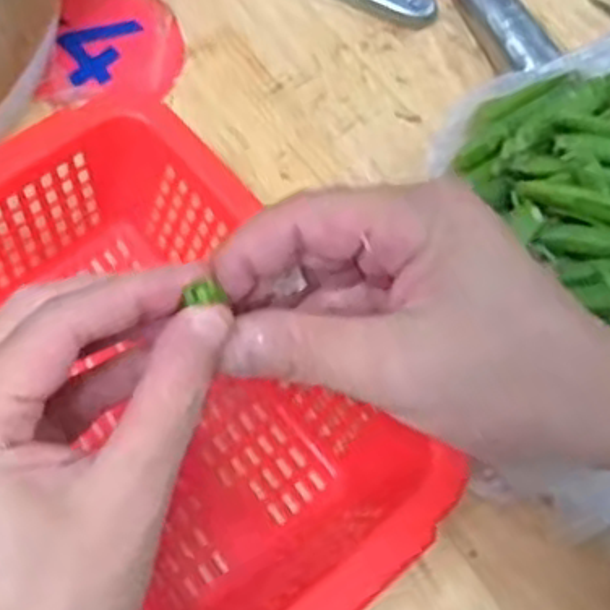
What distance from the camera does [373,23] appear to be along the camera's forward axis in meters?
0.56

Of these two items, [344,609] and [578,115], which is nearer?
[344,609]

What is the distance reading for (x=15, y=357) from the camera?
27.8 centimetres

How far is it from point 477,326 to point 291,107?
0.865 feet

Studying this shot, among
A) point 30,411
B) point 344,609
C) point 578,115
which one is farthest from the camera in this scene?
point 578,115

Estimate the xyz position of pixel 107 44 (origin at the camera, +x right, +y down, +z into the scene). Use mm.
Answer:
(-111, -147, 528)

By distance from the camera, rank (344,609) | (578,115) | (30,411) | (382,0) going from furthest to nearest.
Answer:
(382,0)
(578,115)
(344,609)
(30,411)

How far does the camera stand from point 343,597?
37.2 cm

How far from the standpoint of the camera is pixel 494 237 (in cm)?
30.6

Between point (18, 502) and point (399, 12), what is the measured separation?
0.38m

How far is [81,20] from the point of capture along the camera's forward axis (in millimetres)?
530

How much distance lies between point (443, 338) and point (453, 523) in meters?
0.18

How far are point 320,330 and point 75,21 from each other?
1.005 feet

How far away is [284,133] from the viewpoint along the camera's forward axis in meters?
0.52

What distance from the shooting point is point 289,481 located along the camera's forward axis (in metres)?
0.45

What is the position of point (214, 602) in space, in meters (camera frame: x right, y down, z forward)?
(-0.039, 0.122, 0.420)

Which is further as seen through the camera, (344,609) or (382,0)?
(382,0)

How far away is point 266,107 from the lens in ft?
1.73

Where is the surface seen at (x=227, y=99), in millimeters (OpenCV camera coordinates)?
(-42, -113, 526)

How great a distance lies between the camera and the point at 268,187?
510 mm

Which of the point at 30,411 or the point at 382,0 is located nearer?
the point at 30,411

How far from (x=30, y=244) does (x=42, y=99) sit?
4.02 inches

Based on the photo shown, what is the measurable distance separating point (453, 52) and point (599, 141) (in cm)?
10.9
